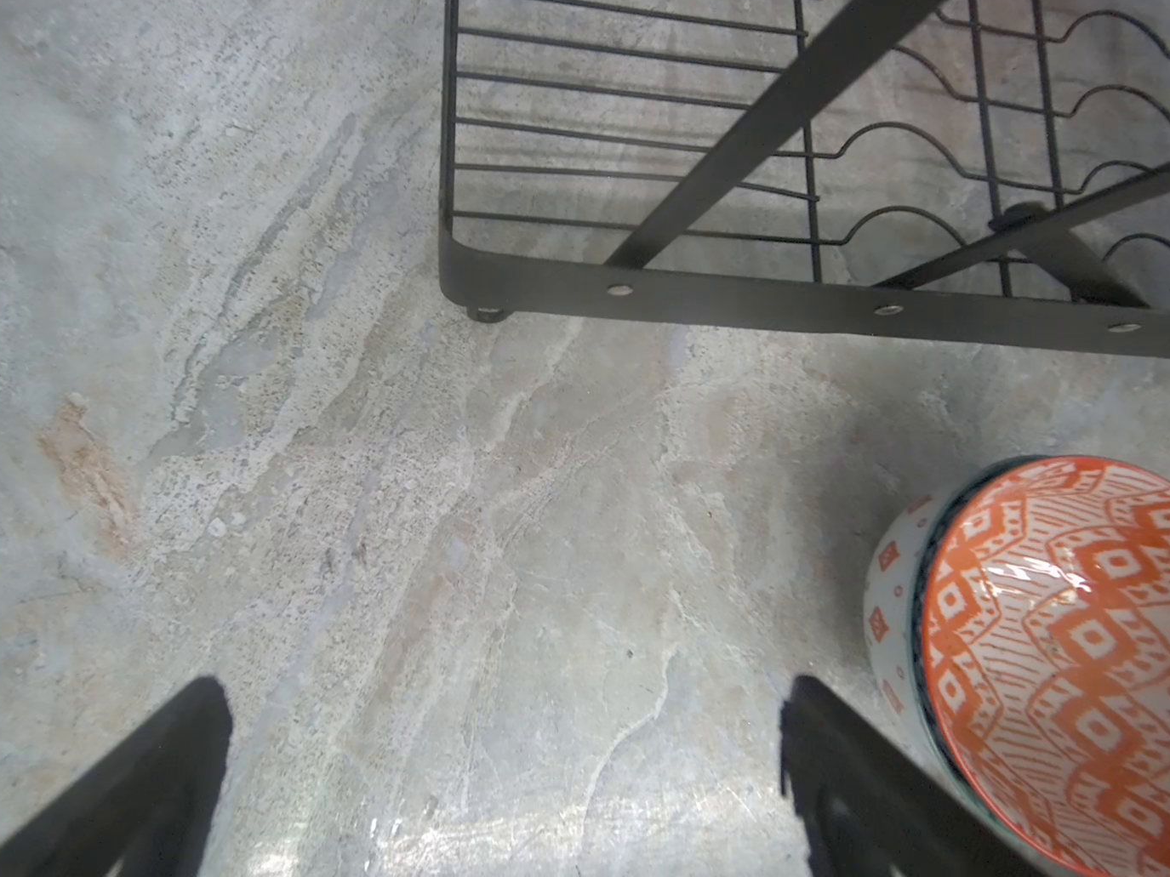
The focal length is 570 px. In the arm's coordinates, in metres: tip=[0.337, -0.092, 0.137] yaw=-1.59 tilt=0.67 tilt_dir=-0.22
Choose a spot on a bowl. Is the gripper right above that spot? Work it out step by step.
Bowl: at (1106, 637)
Going straight down, the gripper lands at: (458, 581)
Gap right in the picture ~ 0.238 m
Gap up in the picture ~ -0.020 m
Picture right, in the arm's axes = (cos(yaw), sin(yaw)) = (cos(-1.59), sin(-1.59)) = (-0.019, -1.000)
Picture up, in the arm's axes = (-sin(yaw), cos(yaw)) = (1.000, -0.019)
Move = gap right * picture right + gap up * picture up = 0.238 * (-0.019, -1.000) + (-0.020) * (1.000, -0.019) = (-0.025, -0.238) m
Goal = tip + move = (0.337, -0.092) + (-0.025, -0.238) = (0.312, -0.330) m
Length of the move = sqrt((-0.025)**2 + (-0.238)**2) = 0.239 m
Lined up (within 0.02 m)? 0.239 >= 0.02, so no
